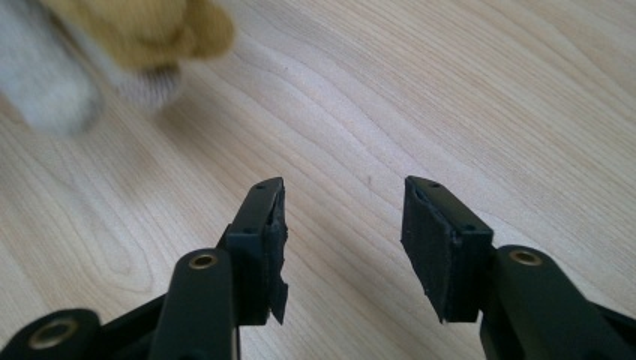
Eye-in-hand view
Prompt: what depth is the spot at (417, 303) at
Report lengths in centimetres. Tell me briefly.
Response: About 13.5 cm.

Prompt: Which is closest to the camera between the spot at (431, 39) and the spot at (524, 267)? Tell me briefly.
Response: The spot at (524, 267) is closer.

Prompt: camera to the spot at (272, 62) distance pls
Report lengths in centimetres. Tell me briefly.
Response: I'd estimate 17.7 cm.

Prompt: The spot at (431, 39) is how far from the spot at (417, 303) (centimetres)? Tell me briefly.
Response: About 13.7 cm apart.

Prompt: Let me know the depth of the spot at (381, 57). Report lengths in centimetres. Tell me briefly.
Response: Its depth is about 17.5 cm.

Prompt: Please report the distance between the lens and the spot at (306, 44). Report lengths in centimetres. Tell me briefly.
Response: I'd say 18.0 cm.

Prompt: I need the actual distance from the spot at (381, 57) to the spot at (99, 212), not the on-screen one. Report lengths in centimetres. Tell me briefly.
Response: It comes to 16.1 cm.

